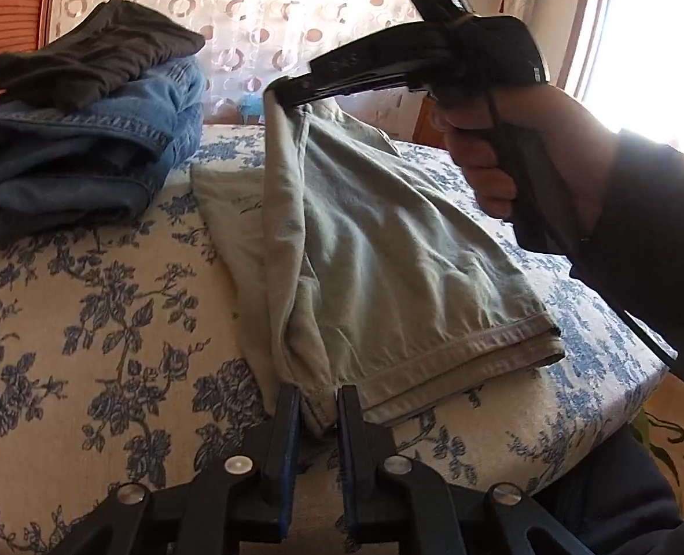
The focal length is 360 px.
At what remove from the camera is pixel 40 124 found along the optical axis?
0.139 metres

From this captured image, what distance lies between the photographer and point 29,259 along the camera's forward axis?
0.523 feet

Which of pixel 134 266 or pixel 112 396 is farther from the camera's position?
pixel 134 266

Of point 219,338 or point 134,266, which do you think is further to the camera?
point 134,266

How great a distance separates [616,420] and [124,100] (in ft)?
1.287

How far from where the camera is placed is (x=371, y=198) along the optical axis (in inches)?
9.61

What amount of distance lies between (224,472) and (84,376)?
0.322 ft

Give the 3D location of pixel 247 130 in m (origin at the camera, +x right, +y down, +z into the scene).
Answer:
(-0.120, -0.192, 0.423)

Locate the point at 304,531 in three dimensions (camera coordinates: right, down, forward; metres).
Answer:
(-0.012, 0.085, 0.097)

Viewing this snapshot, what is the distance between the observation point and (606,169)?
0.141 metres

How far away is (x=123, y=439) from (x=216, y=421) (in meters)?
0.038

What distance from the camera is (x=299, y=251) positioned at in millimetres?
169

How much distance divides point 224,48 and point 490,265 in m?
2.008

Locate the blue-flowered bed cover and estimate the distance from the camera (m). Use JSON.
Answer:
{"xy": [53, 337], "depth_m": 0.127}

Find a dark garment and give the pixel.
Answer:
(93, 58)

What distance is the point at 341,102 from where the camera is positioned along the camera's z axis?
6.501ft

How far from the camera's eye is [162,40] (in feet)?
0.728

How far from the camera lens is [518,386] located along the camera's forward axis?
0.569 ft

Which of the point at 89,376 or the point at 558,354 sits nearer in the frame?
the point at 89,376
